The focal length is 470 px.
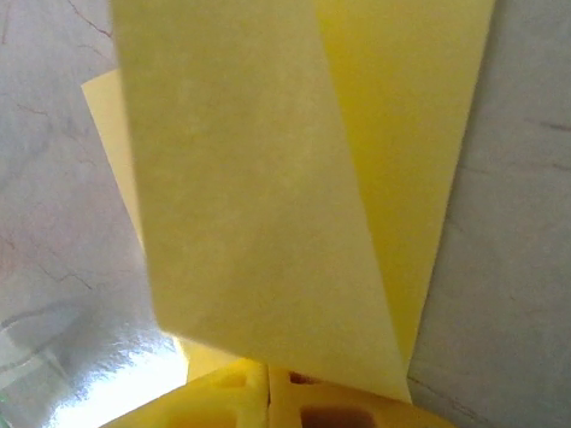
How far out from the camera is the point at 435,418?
0.222 ft

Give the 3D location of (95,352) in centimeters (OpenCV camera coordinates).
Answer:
(-6.1, 4.5, 15.0)

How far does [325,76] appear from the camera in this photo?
62 millimetres

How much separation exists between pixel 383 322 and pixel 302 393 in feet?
0.06

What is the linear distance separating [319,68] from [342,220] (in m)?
0.02

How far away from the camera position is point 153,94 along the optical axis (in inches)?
2.85

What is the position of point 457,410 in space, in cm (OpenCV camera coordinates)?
(2.5, 2.9, 7.0)

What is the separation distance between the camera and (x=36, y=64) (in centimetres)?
11.0

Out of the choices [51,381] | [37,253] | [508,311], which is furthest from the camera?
[51,381]

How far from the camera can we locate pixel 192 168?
0.07 metres

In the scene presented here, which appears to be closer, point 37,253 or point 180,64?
point 180,64

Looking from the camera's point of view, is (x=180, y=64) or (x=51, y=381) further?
(x=51, y=381)

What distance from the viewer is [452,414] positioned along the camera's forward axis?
71 mm

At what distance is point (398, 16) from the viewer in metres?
0.06

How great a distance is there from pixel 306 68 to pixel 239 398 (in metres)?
0.05

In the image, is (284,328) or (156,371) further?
(156,371)

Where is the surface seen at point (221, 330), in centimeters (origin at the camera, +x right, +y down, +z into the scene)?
(-1.1, 2.1, 8.3)

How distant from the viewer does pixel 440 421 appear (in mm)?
67

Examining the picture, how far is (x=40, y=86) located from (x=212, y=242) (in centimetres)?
7.0

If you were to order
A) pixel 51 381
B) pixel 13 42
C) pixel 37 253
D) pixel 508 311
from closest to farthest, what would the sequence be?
pixel 508 311 → pixel 13 42 → pixel 37 253 → pixel 51 381

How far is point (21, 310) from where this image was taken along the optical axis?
18.4 centimetres

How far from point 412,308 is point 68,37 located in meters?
0.09

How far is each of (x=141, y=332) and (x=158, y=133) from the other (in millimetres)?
69
